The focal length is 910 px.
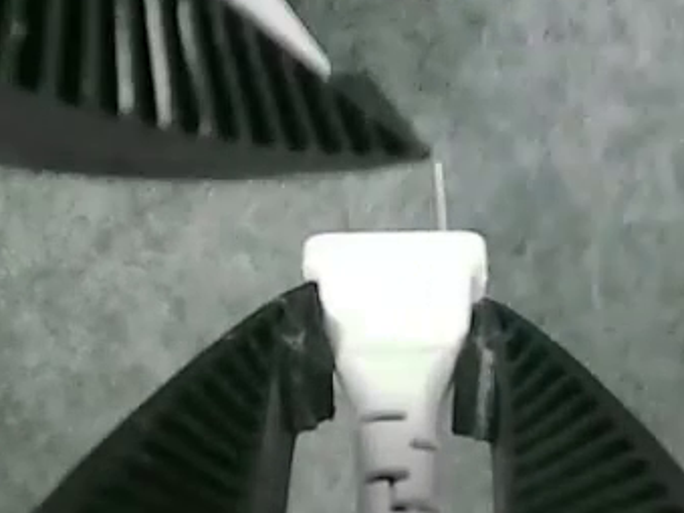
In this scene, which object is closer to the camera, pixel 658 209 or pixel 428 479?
pixel 428 479

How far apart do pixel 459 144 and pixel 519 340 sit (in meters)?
0.086

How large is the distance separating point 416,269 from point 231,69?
0.155 ft

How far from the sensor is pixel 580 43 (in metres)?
0.189

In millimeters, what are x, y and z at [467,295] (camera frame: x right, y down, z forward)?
(16, 5, 115)

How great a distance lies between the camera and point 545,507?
0.295ft

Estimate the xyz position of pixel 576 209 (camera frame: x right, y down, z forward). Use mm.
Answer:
(52, -10, 200)

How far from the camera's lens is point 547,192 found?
0.198m

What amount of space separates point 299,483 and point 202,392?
4.35 inches

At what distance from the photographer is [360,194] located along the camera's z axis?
0.193m

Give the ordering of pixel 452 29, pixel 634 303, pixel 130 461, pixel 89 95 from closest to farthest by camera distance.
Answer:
pixel 89 95, pixel 130 461, pixel 452 29, pixel 634 303

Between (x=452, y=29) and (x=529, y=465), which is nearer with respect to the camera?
(x=529, y=465)

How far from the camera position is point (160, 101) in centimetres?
7.1

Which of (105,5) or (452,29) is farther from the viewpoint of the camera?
(452,29)

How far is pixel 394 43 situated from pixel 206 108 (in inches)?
4.62

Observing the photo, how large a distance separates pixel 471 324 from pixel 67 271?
0.335ft

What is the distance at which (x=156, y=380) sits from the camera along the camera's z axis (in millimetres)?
198

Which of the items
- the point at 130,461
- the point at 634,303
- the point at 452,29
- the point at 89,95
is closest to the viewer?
the point at 89,95

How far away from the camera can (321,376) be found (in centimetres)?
11.4

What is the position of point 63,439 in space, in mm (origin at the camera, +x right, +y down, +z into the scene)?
(-56, 37, 198)

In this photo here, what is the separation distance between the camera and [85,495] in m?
0.089

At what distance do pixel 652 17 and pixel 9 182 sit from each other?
5.36 inches

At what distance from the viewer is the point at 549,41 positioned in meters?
0.188
